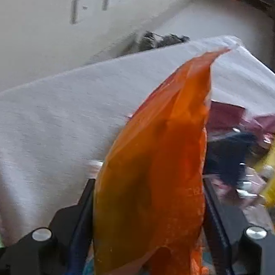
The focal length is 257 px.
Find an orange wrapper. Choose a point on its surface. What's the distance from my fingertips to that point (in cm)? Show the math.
Where the fingertips would meet: at (150, 188), depth ≈ 13.1 cm
Orange wrapper: at (156, 176), depth ≈ 8.5 cm
Ahead = object depth − fingertip depth = 8.5 − 13.1 = -4.6 cm
Right of the fingertips ≈ 0.2 cm
Down from the fingertips ≈ -1.6 cm
Straight-line distance = √(ahead² + right² + down²) = √((-4.6)² + 0.2² + (-1.6)²) = 4.9 cm
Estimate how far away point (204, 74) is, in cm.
8.9
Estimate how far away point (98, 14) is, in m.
0.86
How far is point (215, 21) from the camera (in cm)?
175.5
